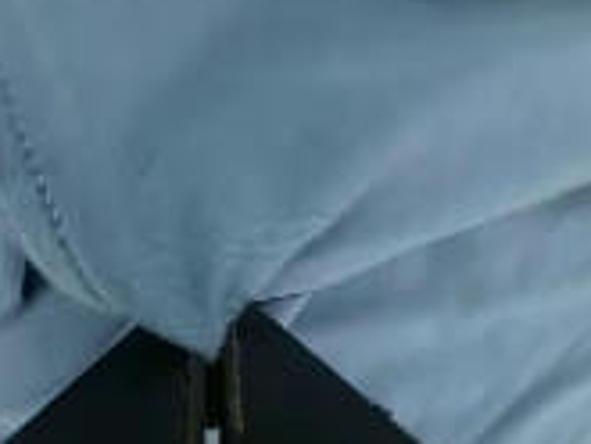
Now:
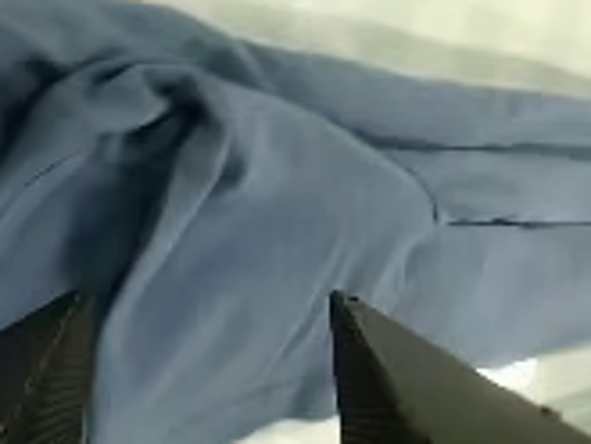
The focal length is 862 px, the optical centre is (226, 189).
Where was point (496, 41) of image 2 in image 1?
out of view
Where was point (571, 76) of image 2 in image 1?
out of view
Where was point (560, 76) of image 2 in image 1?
out of view
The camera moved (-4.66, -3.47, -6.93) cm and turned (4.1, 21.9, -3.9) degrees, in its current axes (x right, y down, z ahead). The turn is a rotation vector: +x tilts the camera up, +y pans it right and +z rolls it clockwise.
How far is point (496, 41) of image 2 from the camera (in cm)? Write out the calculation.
Match in image 1: out of view, so can't triangulate
Estimated depth ≈ 39.9 cm
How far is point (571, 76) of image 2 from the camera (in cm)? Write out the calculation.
Match in image 1: out of view, so can't triangulate
Estimated depth ≈ 46.7 cm
